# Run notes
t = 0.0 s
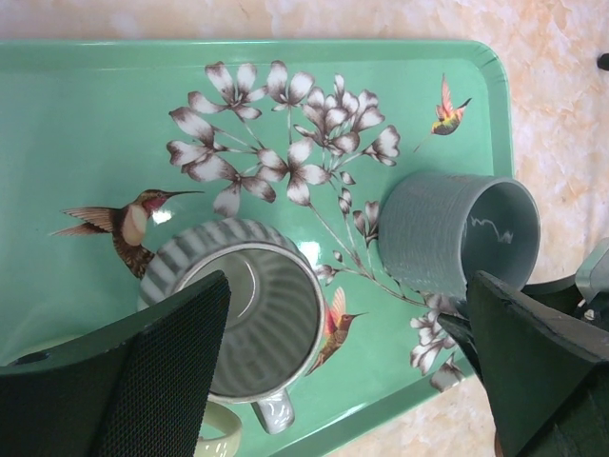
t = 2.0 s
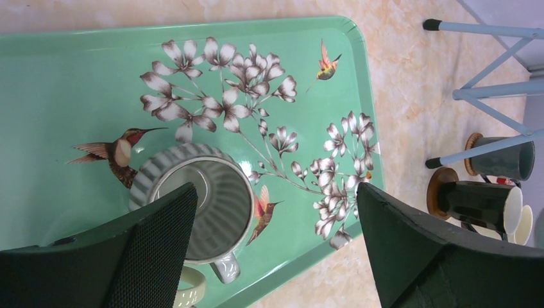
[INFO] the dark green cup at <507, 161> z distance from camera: 55 centimetres
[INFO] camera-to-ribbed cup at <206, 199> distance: 29 centimetres
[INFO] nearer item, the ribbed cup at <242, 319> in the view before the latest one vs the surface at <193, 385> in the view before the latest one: The surface at <193, 385> in the view before the latest one
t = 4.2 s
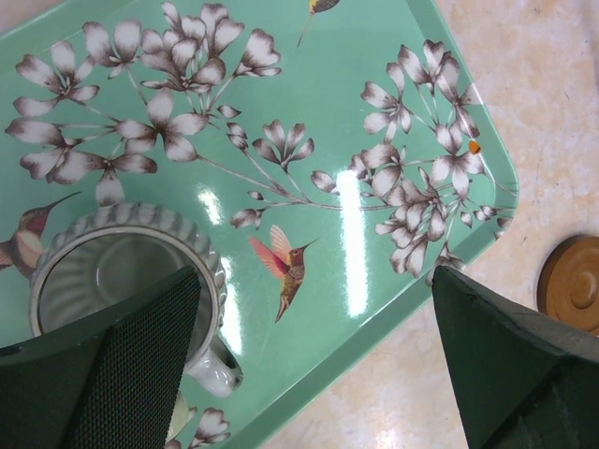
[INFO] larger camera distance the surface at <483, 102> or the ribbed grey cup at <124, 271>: The surface at <483, 102>
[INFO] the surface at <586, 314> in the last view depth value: 40 centimetres
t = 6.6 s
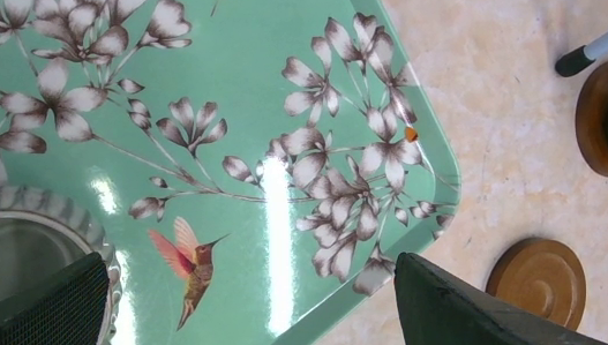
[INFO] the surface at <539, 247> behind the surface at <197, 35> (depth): 13 centimetres
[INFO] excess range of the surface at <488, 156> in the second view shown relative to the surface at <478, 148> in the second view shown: 11 centimetres
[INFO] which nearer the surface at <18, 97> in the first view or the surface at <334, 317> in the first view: The surface at <18, 97> in the first view
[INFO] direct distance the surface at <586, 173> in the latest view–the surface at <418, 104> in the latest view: 21 centimetres
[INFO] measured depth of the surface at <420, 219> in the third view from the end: 9 centimetres
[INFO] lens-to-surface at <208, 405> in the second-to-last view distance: 30 centimetres
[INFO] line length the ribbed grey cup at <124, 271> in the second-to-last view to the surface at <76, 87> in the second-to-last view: 12 centimetres
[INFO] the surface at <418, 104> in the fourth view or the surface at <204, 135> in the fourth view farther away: The surface at <418, 104> in the fourth view
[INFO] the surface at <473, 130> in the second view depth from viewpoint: 63 centimetres
